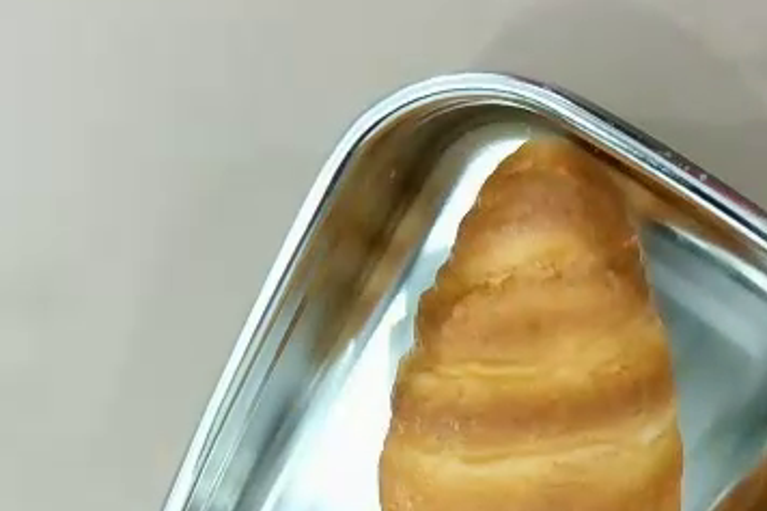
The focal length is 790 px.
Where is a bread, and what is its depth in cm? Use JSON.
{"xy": [528, 468], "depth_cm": 14.9}
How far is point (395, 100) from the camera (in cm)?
11.8
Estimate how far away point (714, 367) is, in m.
0.18
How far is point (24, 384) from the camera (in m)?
0.23
